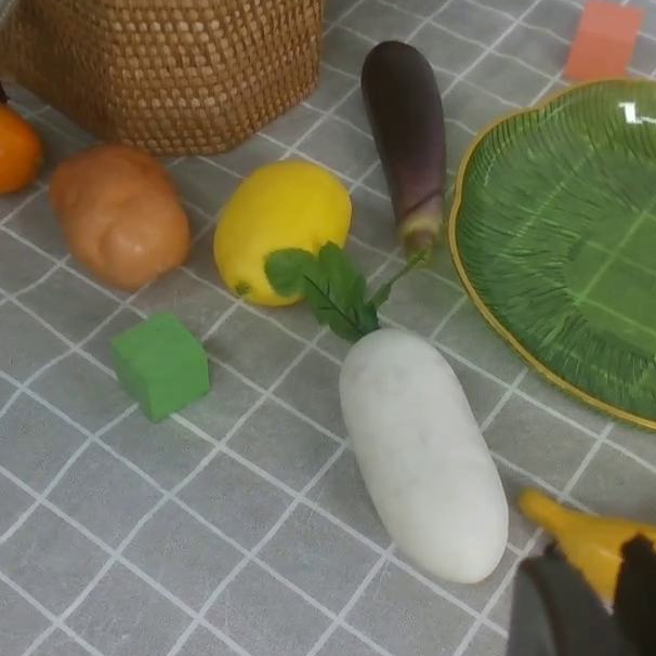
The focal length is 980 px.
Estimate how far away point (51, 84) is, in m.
0.608
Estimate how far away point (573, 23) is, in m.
0.677
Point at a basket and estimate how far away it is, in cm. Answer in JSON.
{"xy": [173, 64], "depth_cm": 53.9}
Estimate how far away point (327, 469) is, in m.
0.476
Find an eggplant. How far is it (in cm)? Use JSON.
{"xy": [399, 86], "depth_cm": 58.1}
